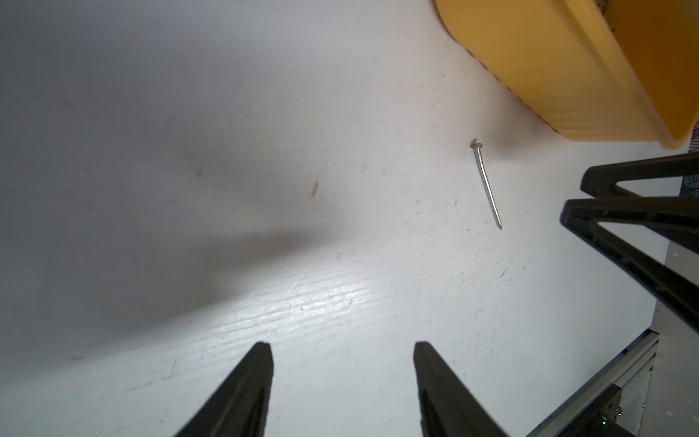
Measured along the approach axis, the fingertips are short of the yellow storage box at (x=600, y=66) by seven centimetres.
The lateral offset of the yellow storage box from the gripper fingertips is twelve centimetres right.
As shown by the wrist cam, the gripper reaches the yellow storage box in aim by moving up.
